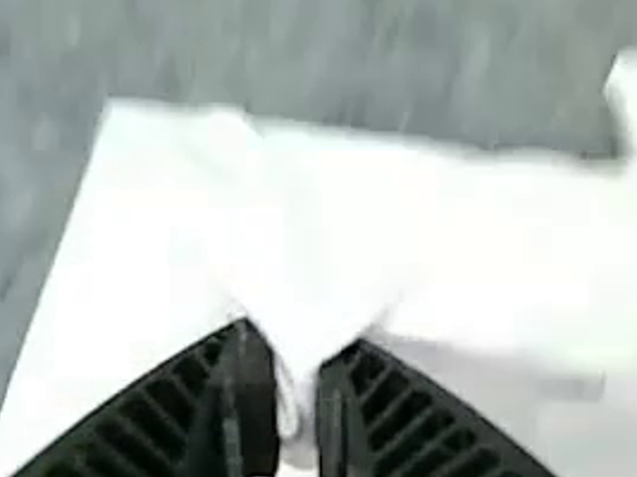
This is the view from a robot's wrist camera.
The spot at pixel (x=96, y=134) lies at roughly 196 mm from the camera.
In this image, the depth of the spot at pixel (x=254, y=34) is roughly 198 mm.
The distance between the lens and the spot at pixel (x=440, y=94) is 199 mm.
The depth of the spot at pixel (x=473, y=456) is 107 mm.
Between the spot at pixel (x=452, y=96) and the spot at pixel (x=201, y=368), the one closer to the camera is the spot at pixel (x=201, y=368).
